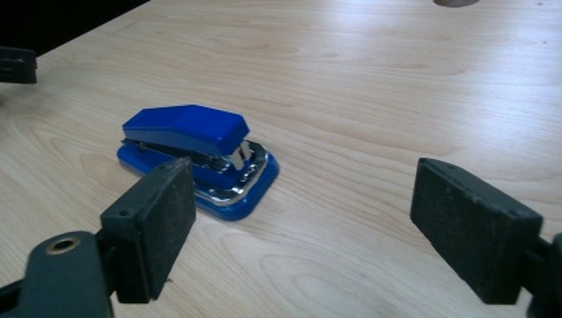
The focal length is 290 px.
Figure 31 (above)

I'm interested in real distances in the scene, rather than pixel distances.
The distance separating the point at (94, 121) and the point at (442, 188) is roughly 13 in.
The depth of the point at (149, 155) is 9 in.
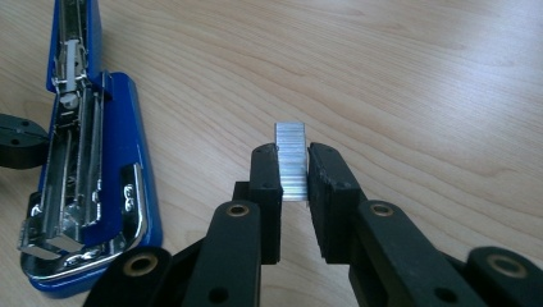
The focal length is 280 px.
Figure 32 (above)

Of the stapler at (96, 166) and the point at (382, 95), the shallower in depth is the stapler at (96, 166).
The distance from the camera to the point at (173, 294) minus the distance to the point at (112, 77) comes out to -5 in.
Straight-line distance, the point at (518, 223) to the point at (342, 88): 5 in.
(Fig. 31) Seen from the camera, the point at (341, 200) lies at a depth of 7 in.
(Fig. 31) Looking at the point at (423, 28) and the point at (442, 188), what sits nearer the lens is the point at (442, 188).
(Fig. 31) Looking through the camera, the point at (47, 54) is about 18 in away.
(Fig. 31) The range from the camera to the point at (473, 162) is 7 in.
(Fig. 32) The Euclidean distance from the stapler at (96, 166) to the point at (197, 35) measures 6 in.
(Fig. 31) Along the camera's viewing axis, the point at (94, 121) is 12 in out.
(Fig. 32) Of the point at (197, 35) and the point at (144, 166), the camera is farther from the point at (197, 35).
